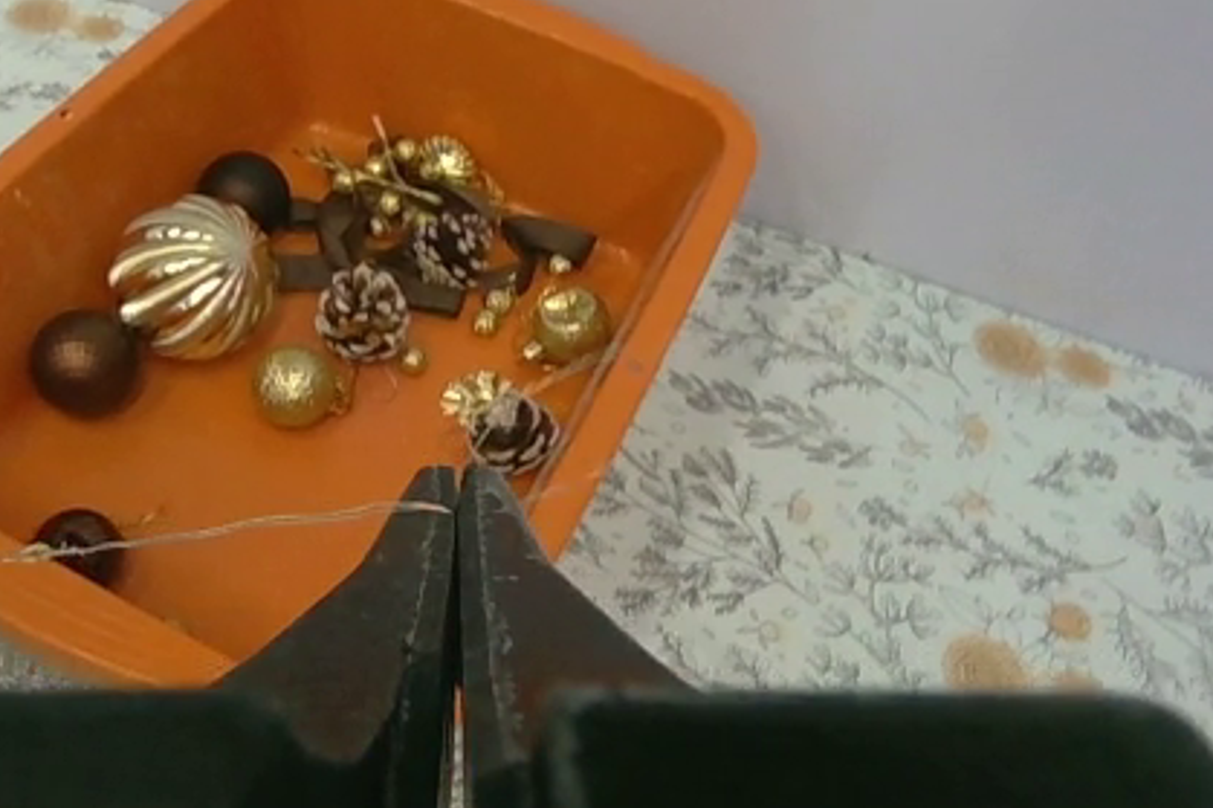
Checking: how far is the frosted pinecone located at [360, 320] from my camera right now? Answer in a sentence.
The frosted pinecone located at [360, 320] sits 53.1 cm from the camera.
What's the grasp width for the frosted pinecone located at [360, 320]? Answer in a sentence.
The span of the frosted pinecone located at [360, 320] from edge to edge is 4.2 cm.
